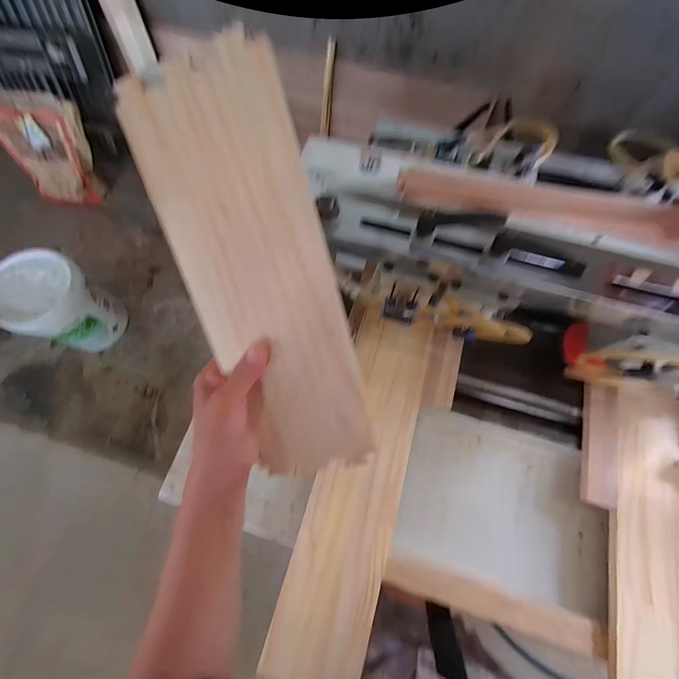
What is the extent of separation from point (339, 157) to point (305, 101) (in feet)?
4.331

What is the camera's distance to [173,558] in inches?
10.62

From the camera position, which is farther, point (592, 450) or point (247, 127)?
point (592, 450)

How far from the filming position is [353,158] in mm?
427

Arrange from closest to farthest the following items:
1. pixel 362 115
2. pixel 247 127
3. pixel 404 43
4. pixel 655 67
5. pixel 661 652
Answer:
pixel 247 127 → pixel 661 652 → pixel 655 67 → pixel 404 43 → pixel 362 115

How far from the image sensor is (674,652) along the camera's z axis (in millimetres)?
380

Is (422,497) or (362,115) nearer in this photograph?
(422,497)

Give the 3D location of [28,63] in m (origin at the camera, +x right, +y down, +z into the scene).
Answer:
(-1.536, -1.365, 1.568)

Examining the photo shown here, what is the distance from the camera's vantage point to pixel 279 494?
0.476 m

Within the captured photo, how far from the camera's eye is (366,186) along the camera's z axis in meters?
0.427

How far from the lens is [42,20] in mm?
1361

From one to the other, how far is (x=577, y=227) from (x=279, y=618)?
1.964 feet

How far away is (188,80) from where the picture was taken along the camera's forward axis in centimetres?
21.9

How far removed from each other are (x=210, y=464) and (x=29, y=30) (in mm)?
2474

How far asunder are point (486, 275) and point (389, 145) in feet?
1.155

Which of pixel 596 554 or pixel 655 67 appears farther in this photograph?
pixel 655 67

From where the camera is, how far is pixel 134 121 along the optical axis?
0.753ft

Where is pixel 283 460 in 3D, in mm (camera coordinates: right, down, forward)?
(-55, 119, 312)

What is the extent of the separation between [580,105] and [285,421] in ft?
5.599

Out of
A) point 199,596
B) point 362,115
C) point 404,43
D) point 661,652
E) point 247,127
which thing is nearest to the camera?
point 247,127

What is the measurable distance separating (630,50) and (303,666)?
1.819 metres

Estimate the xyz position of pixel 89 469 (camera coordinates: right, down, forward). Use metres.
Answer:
(-0.964, 0.500, 1.224)

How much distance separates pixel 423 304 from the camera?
462 mm
